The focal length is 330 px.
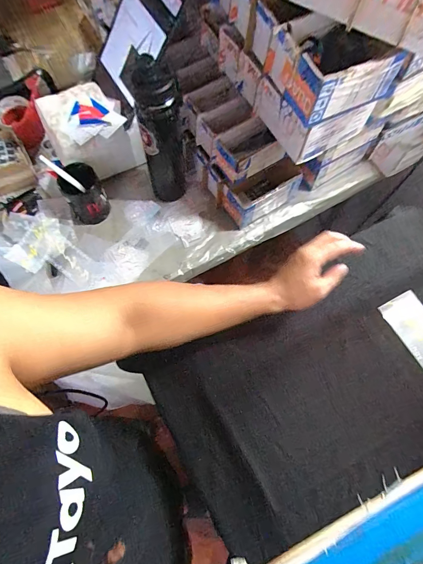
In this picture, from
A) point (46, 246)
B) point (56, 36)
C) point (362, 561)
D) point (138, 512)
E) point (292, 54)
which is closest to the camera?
point (362, 561)

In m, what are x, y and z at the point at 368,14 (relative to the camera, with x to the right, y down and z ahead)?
(0.210, -0.346, 0.516)

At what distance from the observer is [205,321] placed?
16.88 inches

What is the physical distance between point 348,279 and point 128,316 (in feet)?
1.284

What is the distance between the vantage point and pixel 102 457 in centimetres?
47.8

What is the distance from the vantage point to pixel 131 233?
0.784 meters

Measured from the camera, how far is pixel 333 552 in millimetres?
305

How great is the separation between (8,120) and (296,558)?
106.7cm

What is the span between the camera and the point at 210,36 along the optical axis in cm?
72.3

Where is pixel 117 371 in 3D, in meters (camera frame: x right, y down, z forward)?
(-0.271, 0.263, 0.898)

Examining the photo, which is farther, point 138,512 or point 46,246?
point 46,246

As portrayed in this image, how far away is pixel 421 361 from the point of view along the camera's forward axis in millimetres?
516

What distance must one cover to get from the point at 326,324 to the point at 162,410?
0.308 meters

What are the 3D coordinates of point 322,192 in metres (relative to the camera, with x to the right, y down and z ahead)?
(0.268, -0.203, 0.845)

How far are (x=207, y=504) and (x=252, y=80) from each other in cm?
72.3

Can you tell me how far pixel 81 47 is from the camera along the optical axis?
44.93 inches

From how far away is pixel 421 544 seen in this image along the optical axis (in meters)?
0.304

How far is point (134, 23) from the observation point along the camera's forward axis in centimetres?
74.1

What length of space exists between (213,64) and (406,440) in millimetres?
786

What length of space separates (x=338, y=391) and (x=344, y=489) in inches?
5.58

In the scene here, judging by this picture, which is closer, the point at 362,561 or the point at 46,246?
the point at 362,561

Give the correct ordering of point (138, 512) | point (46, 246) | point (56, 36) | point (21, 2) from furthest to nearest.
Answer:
1. point (21, 2)
2. point (56, 36)
3. point (46, 246)
4. point (138, 512)

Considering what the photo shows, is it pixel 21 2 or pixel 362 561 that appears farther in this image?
pixel 21 2
